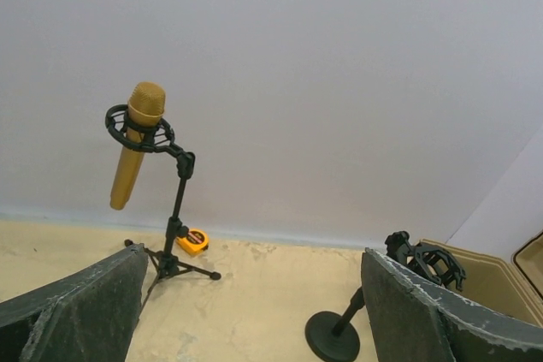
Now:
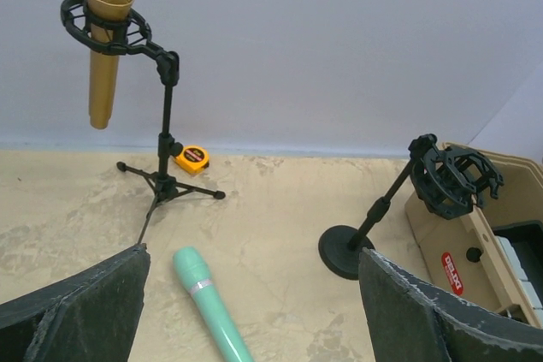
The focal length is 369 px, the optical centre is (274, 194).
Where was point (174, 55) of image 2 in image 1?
[192, 155]
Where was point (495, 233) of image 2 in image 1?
hidden
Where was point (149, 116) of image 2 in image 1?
[158, 201]
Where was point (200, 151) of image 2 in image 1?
[201, 235]
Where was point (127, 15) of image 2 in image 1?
[158, 123]
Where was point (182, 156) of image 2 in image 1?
[185, 238]
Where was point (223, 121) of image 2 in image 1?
[224, 208]
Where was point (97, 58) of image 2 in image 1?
[127, 153]
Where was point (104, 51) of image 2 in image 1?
[135, 149]
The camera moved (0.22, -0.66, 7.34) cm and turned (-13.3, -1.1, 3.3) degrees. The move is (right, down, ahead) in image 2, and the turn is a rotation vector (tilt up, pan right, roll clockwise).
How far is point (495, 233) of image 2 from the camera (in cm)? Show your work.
Same point in image 1: hidden, so can't triangulate
Estimated depth: about 68.1 cm
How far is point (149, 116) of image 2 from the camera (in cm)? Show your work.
Same point in image 1: (158, 201)
Lens distortion: small
Without the rotation = (158, 201) rotated by (13.3, 1.1, -3.3) degrees = (162, 121)
Shift in x = 162 - 149 = 13 px
Pixels from centre = 162 - 274 = -112 px
Depth = (focal length * move right - pixels from centre * move ahead) / shift = (369 * 0.22 - (-112) * 7.34) / 13 = (81.18 - (-822.08)) / 13 = 903.26 / 13 = 69.5 cm
